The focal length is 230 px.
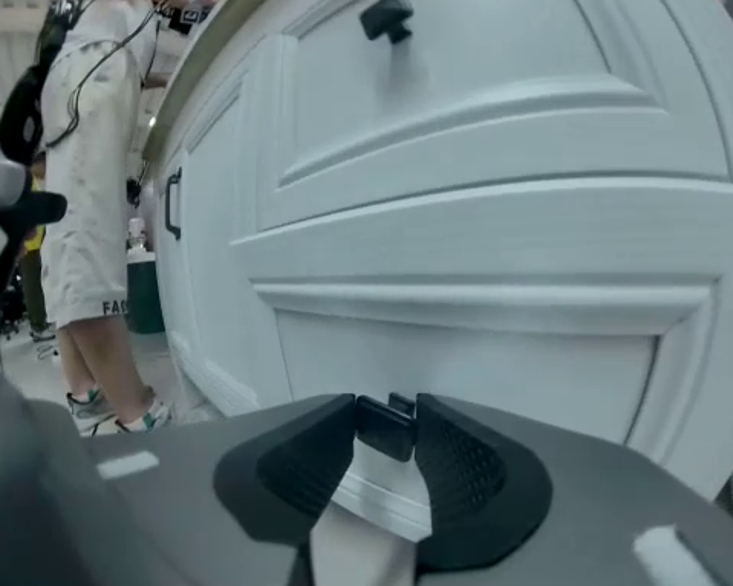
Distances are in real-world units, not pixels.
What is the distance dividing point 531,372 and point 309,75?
21.9 centimetres

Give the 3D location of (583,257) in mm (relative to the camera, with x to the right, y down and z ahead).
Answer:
(72, -11, 58)

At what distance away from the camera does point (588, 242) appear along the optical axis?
5.6 centimetres

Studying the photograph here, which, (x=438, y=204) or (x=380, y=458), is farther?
(x=380, y=458)

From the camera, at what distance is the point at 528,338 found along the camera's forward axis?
0.251 feet

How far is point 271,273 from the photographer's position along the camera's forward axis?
0.161 metres

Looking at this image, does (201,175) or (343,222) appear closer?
(343,222)

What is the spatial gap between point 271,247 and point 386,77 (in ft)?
0.420

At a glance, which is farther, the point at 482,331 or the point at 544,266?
the point at 482,331

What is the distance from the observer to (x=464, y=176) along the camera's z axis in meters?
0.080

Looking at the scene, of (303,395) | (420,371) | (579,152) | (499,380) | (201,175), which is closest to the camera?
(579,152)

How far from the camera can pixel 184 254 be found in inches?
13.03

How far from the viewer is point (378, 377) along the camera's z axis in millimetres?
126

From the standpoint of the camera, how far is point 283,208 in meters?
0.149

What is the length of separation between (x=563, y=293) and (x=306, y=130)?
0.550 feet

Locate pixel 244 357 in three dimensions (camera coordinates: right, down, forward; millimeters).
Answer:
(-134, 71, 235)

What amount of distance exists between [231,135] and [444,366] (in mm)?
284

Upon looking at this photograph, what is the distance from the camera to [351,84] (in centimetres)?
10.7

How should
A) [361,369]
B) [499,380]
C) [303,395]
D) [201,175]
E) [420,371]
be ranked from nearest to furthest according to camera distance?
[499,380]
[420,371]
[361,369]
[303,395]
[201,175]

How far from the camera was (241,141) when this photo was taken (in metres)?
0.180

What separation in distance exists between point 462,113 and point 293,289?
13.4cm

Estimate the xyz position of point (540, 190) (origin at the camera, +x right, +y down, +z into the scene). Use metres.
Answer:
(0.059, -0.035, 0.062)

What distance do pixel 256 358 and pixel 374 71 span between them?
249 mm
